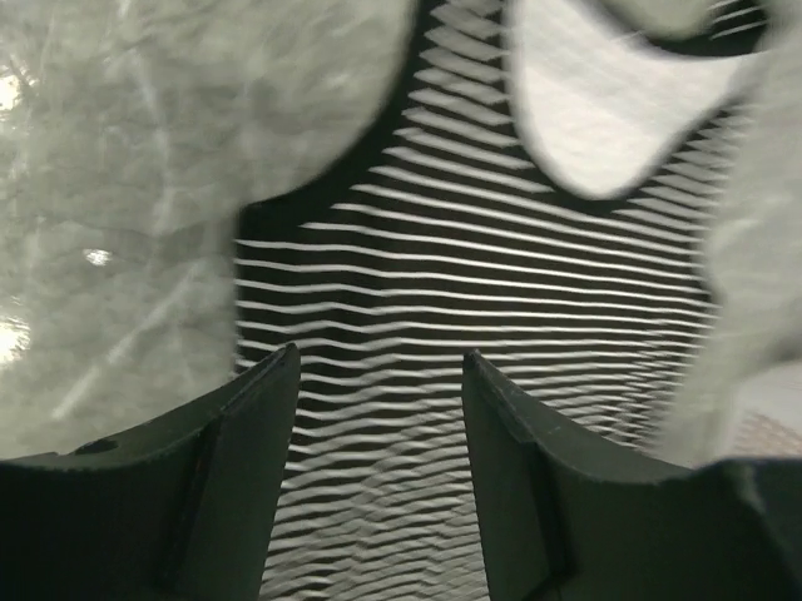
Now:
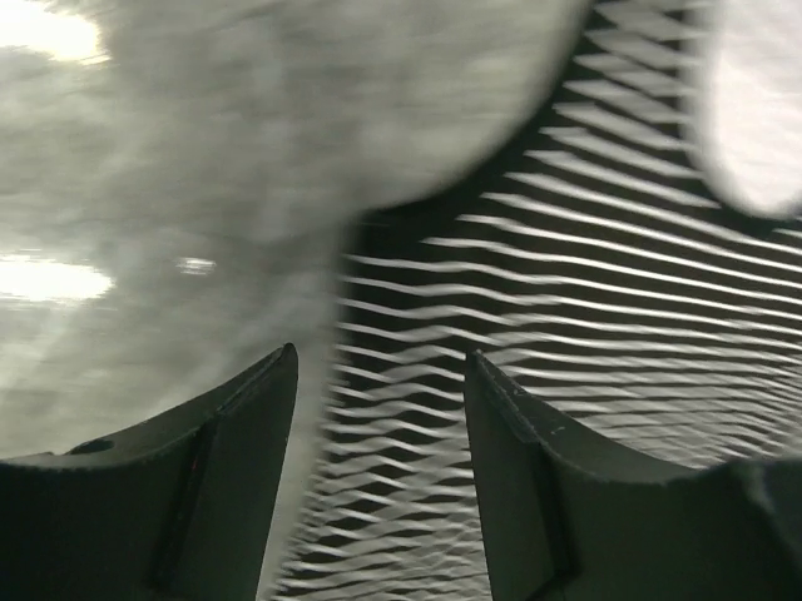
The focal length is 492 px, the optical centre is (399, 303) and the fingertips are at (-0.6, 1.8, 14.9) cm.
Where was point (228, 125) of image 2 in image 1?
[120, 135]
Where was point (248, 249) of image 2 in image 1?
[145, 241]
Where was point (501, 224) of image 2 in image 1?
[371, 211]
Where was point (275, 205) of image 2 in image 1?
[166, 202]
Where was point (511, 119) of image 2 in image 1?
[364, 124]
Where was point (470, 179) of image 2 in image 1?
[337, 174]
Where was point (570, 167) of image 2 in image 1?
[424, 162]
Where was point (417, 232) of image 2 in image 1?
[296, 221]
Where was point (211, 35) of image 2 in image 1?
[99, 63]
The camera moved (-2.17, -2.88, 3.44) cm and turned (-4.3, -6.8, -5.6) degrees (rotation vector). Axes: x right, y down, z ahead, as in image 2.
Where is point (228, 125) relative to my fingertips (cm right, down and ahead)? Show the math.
Match in image 1: (120, 135)
Lens distortion: small
Without the rotation = (120, 135) rotated by (4.3, 6.8, 5.6) degrees = (204, 80)
Parallax in y = 80 - 125 = -45 px
Pixels from centre = 80 - 303 = -223 px
Depth = (focal length * move down - pixels from centre * move ahead) / parallax = (492 * (-2.88) - (-223) * 3.44) / (-45) = (-1416.96 - (-767.12)) / (-45) = -649.84 / (-45) = 14.4 cm
Right of the camera = (x - centre x) * depth / focal length = (228 - 399) * 14.4 / 492 = -5.0 cm
Down from the camera = (y - centre y) * depth / focal length = (125 - 303) * 14.4 / 492 = -5.2 cm
Offset = (right, down, depth) - fingertips = (-5.0, -5.2, 14.4) - (-0.6, 1.8, 14.9) = (-4.4, -7.0, -0.5) cm
Between the fingers? no
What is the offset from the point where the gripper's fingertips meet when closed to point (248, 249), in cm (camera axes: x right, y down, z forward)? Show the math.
Match in image 1: (145, 241)
Lens distortion: small
Without the rotation = (145, 241) rotated by (4.3, 6.8, 5.6) degrees = (221, 186)
Parallax in y = 186 - 249 = -63 px
Pixels from centre = 186 - 303 = -117 px
Depth = (focal length * move down - pixels from centre * move ahead) / parallax = (492 * (-2.88) - (-117) * 3.44) / (-63) = (-1416.96 - (-402.48)) / (-63) = -1014.48 / (-63) = 16.1 cm
Right of the camera = (x - centre x) * depth / focal length = (248 - 399) * 16.1 / 492 = -4.9 cm
Down from the camera = (y - centre y) * depth / focal length = (249 - 303) * 16.1 / 492 = -1.8 cm
Offset = (right, down, depth) - fingertips = (-4.9, -1.8, 16.1) - (-0.6, 1.8, 14.9) = (-4.3, -3.6, 1.2) cm
Between the fingers? no
